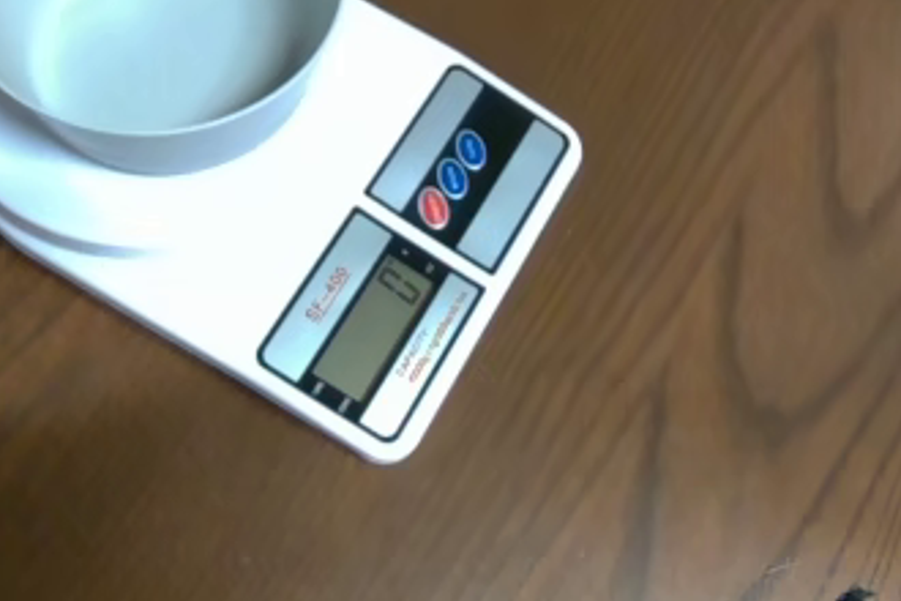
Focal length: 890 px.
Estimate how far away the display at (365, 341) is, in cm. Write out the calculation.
Real size ≈ 5.1 cm
Opposite edges: (336, 387), (411, 269)
Size in the image = √((411 − 336)² + (387 − 269)²) = 140 px
Depth = focal length × real size ÷ size in the image = 890 × 5.1 ÷ 140 = 32.4 cm
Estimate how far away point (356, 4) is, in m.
0.346
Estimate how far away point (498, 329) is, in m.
0.335
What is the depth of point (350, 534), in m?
0.305
